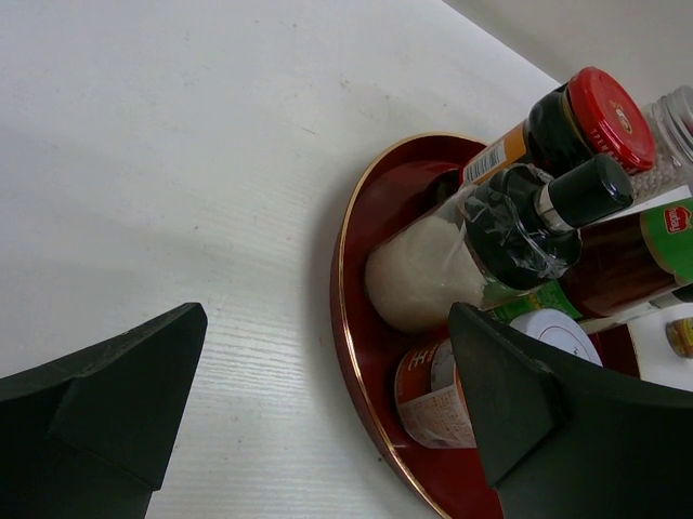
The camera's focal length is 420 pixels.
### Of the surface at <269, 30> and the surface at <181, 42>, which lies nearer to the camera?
the surface at <181, 42>

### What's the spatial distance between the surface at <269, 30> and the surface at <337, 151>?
about 10.7 cm

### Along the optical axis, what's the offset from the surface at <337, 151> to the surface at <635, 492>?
about -24.3 cm

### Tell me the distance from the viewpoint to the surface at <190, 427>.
about 19.1 cm

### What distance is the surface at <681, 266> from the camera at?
about 19.8 cm

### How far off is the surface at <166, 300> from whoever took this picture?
about 20.6 cm

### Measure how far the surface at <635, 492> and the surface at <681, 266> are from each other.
about 18.6 cm

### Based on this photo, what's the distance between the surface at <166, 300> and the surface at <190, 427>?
about 6.1 cm

